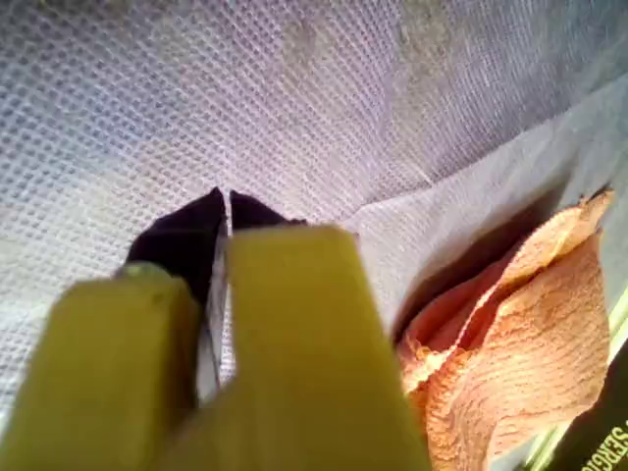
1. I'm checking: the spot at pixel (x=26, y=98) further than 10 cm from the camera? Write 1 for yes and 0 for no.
0
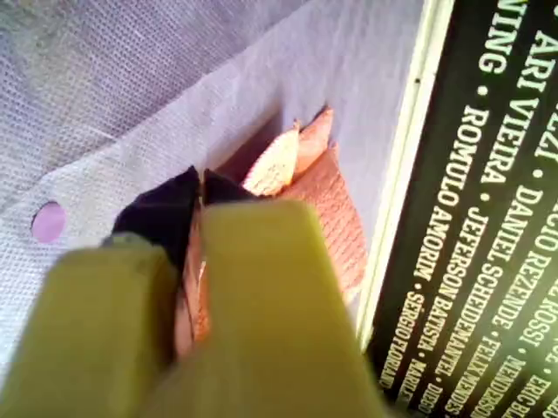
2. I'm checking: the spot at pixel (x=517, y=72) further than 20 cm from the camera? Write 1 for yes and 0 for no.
1
